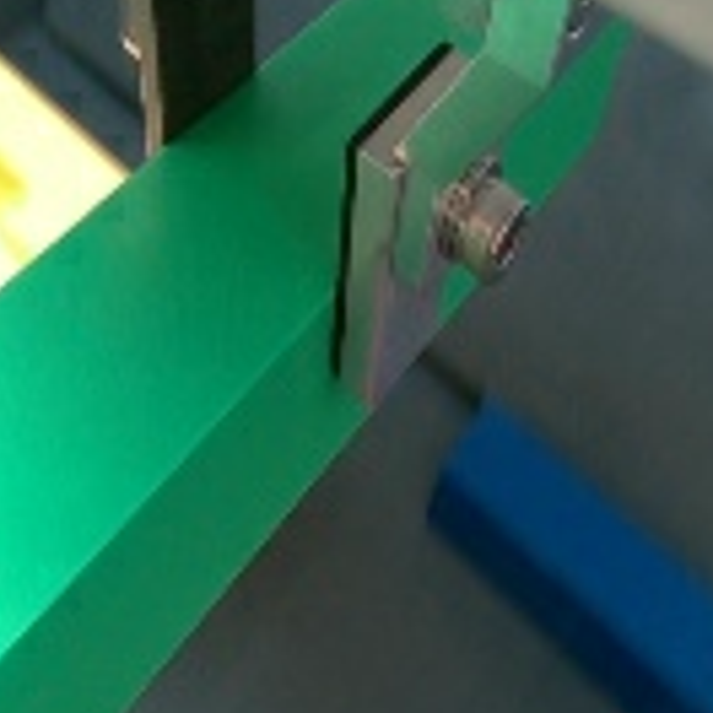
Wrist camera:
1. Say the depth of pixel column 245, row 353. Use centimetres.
13.1 centimetres
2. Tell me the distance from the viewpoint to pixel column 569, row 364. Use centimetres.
42.0 centimetres
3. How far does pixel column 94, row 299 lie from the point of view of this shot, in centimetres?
13.4 centimetres
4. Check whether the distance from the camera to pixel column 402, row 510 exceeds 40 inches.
No
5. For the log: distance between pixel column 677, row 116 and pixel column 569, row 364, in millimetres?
94 millimetres
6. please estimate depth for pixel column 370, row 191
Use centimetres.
12.1 centimetres
